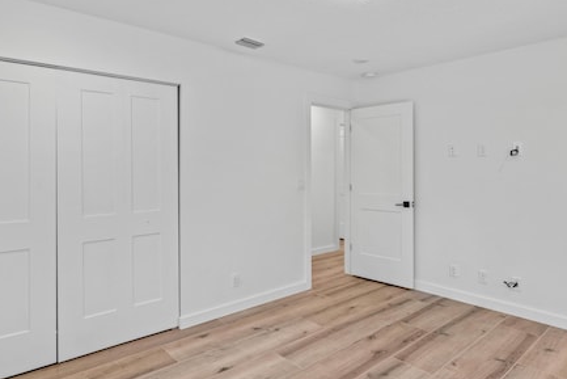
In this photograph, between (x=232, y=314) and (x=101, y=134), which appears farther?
(x=232, y=314)

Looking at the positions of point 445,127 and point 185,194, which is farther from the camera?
point 445,127

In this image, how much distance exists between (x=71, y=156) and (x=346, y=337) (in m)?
2.49

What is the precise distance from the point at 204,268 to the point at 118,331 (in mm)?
840

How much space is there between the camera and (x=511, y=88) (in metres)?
3.58

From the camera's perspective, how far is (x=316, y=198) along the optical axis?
20.8 ft

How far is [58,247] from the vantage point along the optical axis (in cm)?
260

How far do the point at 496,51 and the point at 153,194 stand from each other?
11.0 feet

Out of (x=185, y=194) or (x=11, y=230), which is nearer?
(x=11, y=230)

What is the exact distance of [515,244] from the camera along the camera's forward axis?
366 cm

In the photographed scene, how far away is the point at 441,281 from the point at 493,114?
1.75 metres

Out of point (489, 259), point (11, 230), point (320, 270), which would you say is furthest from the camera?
point (320, 270)

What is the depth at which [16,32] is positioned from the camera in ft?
7.65

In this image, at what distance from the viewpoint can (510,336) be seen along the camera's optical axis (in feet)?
10.6

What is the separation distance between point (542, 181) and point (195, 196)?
3.01 metres

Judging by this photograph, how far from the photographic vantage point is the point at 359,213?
15.6ft

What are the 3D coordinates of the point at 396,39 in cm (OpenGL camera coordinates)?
(96, 128, -329)

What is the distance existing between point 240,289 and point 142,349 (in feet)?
3.51

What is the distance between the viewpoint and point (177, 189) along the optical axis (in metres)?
3.19

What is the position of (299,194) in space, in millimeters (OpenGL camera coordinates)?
(163, -50, -4219)

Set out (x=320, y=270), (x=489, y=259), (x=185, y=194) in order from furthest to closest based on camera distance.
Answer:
(x=320, y=270), (x=489, y=259), (x=185, y=194)

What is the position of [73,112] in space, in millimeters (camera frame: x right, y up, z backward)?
(-1474, 544, -2607)

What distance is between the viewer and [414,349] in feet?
9.79
